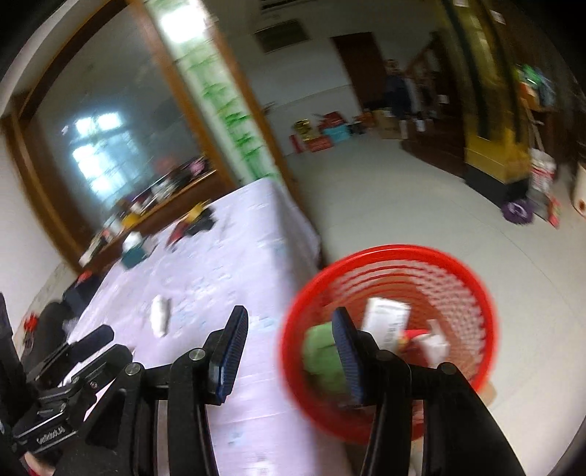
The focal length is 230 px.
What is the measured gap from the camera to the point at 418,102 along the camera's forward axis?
199.1 centimetres

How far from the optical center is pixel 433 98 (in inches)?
75.66

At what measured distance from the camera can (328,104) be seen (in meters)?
3.619

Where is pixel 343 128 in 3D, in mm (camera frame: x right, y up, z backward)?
(996, 2263, -3558)

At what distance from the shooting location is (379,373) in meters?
0.067

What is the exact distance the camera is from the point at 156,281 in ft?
1.694

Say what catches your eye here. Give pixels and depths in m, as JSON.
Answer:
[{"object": "red basket", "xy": [473, 289], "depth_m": 0.164}, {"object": "green cloth", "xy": [324, 353], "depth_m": 0.204}]

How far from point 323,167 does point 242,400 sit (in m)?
3.070

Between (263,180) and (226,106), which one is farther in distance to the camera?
(226,106)

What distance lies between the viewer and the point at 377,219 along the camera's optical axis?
162.5 cm

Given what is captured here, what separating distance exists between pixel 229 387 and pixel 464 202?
1.923 metres

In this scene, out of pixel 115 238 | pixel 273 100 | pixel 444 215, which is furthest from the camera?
pixel 273 100

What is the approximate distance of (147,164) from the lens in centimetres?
98.6

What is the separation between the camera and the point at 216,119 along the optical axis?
0.927 meters

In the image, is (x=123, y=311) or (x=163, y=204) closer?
(x=123, y=311)

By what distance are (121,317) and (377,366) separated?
632mm

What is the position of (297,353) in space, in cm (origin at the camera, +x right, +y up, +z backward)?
(0.9, -10.0, -20.8)

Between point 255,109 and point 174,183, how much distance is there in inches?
20.00
